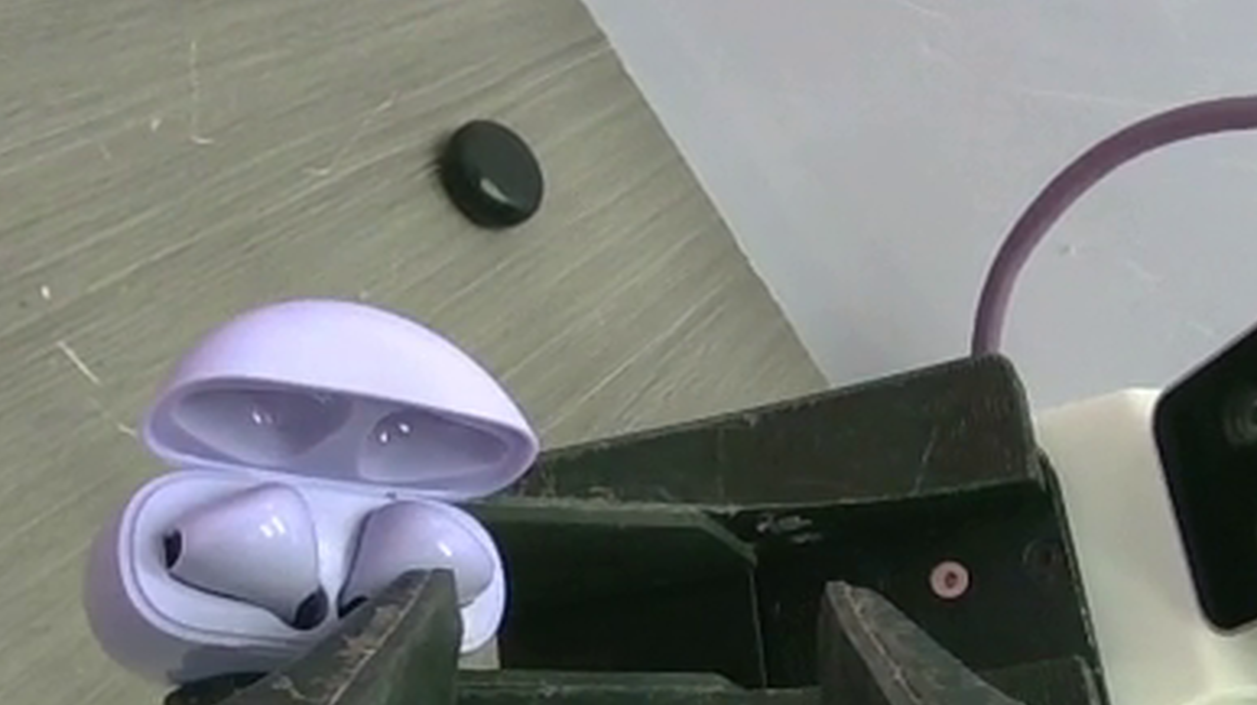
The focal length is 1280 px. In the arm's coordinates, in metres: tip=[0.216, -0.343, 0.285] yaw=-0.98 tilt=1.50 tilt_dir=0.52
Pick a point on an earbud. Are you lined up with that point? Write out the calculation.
Earbud: pixel (241, 547)
Spot straight below the gripper: (508, 661)
Error right in the picture: about -0.041 m
Error up in the picture: about -0.002 m
Picture right, in the arm's axes = (cos(yaw), sin(yaw)) = (cos(-0.98), sin(-0.98)) = (0.557, -0.830)
Picture up, in the arm's axes = (-sin(yaw), cos(yaw)) = (0.830, 0.557)
Move = error right * picture right + error up * picture up = -0.041 * (0.557, -0.830) + (-0.002) * (0.830, 0.557) = (-0.024, 0.033) m
Goal = tip + move = (0.216, -0.343) + (-0.024, 0.033) = (0.192, -0.310) m
Length of the move = sqrt((-0.024)^2 + 0.033^2) = 0.041 m
Lined up (within 0.02 m)? 0.041 >= 0.02, so no
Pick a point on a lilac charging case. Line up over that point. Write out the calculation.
Lilac charging case: pixel (336, 401)
Spot straight below the gripper: (508, 661)
Error right in the picture: about -0.038 m
Error up in the picture: about 0.013 m
Picture right, in the arm's axes = (cos(yaw), sin(yaw)) = (cos(-0.98), sin(-0.98)) = (0.557, -0.830)
Picture up, in the arm's axes = (-sin(yaw), cos(yaw)) = (0.830, 0.557)
Move = error right * picture right + error up * picture up = -0.038 * (0.557, -0.830) + 0.013 * (0.830, 0.557) = (-0.010, 0.039) m
Goal = tip + move = (0.216, -0.343) + (-0.010, 0.039) = (0.206, -0.304) m
Length of the move = sqrt((-0.010)^2 + 0.039^2) = 0.040 m
Lined up before moving (within 0.02 m)? 0.040 >= 0.02, so no
